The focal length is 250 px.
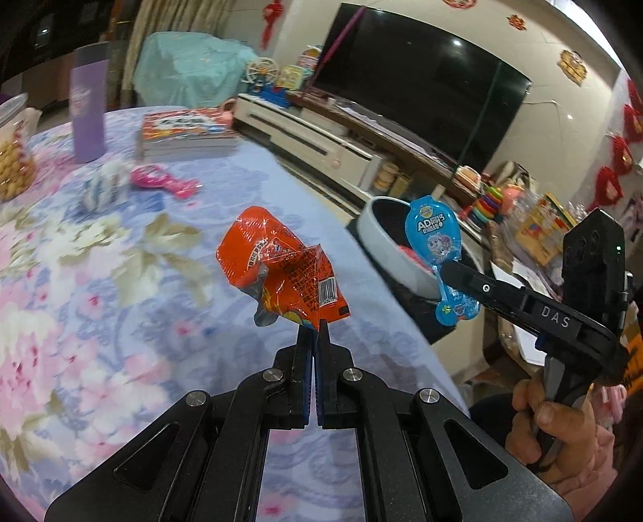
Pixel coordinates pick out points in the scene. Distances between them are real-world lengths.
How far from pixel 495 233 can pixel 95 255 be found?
99.1 centimetres

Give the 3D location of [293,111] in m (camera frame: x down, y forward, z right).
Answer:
(-0.980, 1.372, -0.099)

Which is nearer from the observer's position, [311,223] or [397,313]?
[397,313]

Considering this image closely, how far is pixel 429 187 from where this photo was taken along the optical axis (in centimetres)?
120.0

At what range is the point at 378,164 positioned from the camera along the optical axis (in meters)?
1.20

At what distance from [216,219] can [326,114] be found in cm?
129.4

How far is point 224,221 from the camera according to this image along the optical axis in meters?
0.25

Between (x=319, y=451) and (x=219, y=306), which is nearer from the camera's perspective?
(x=319, y=451)

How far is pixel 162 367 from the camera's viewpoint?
5.39 inches

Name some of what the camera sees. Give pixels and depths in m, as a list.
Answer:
- large black flat-screen television (418, 88): 0.983 m
- floral tablecloth (100, 257): 0.165 m
- long cream media cabinet (317, 140): 1.306 m

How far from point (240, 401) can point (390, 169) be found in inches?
52.80

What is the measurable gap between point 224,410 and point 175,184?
11.04 inches

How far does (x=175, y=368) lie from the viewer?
140 mm

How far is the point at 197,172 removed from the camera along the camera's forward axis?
0.988 feet

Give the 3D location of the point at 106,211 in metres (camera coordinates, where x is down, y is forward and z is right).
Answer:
(-0.059, 0.201, -0.225)

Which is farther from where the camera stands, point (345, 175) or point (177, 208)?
point (345, 175)

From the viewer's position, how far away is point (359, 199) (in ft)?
4.40

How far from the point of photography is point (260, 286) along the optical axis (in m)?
0.11
